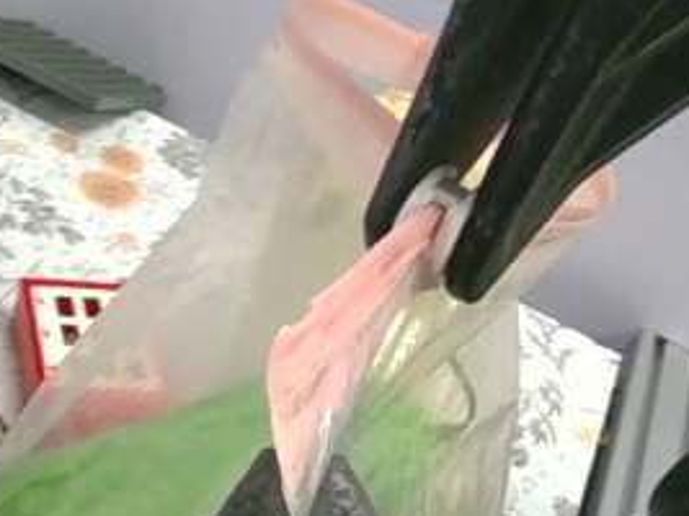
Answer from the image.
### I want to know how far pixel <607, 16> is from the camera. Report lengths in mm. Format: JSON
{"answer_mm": 152}

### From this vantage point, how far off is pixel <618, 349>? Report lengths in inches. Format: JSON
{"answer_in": 32.0}

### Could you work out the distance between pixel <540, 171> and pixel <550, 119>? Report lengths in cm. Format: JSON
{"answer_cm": 0.8}

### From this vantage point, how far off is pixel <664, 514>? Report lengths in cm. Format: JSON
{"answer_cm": 47.3}

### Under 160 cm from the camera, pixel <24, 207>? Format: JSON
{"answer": true}

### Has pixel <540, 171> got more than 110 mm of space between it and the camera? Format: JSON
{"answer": true}

